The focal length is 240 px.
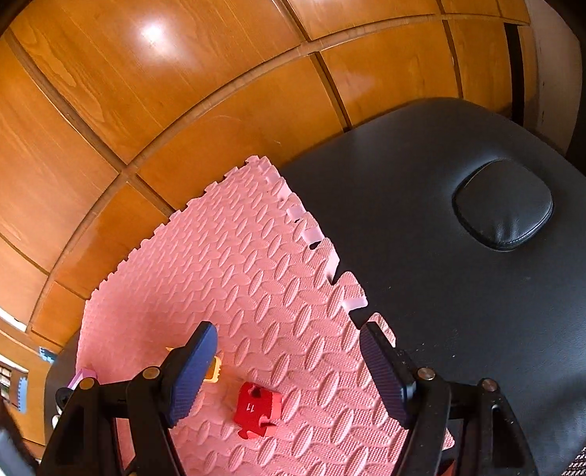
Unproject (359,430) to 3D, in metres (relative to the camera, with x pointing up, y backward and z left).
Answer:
(-0.126, -0.117, -0.046)

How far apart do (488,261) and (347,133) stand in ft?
0.984

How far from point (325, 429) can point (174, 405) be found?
123 mm

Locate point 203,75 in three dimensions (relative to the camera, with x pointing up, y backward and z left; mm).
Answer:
(260, -297, 136)

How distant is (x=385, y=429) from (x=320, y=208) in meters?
0.224

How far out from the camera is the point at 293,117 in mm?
393

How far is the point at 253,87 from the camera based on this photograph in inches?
13.28

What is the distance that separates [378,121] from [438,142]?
121mm

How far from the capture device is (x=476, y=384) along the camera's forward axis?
10.9 centimetres

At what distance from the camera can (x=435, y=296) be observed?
0.517 feet

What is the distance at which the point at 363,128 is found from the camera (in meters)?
0.365

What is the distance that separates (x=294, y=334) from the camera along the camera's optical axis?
0.185m

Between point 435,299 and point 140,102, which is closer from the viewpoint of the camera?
point 435,299

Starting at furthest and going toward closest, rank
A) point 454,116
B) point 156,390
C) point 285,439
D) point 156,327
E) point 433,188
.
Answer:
point 454,116, point 156,327, point 433,188, point 285,439, point 156,390

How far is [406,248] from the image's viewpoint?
0.191 m

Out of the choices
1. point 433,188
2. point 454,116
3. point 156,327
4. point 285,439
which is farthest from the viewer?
point 454,116

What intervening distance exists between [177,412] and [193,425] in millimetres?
168

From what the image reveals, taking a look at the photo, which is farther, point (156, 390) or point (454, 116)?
point (454, 116)

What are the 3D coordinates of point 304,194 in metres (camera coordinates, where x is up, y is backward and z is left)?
(0.055, -0.298, -0.014)

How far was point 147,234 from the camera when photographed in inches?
17.04

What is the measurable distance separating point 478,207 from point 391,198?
100mm

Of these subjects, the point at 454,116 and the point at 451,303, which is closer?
the point at 451,303

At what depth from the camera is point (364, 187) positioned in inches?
10.24
